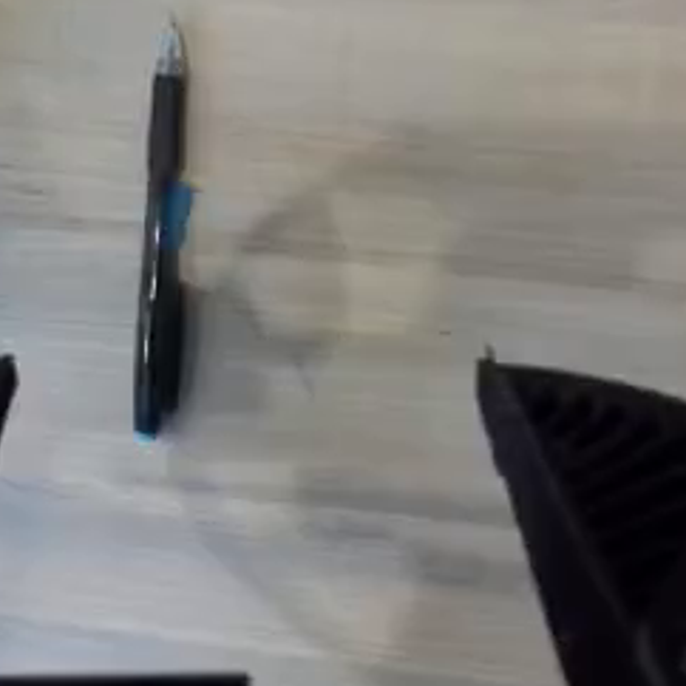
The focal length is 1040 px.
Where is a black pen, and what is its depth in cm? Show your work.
Position in the image: (162, 236)
Endpoints: (157, 435), (172, 22)
Span in the image = √((172 − 157)² + (435 − 22)²) = 413 px
Physical span ≈ 14.7 cm
Depth = focal length × physical span / span in the image = 1040 × 14.7 / 413 = 37.0 cm
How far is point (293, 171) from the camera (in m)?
0.37
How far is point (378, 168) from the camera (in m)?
0.37
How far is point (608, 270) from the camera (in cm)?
36.1
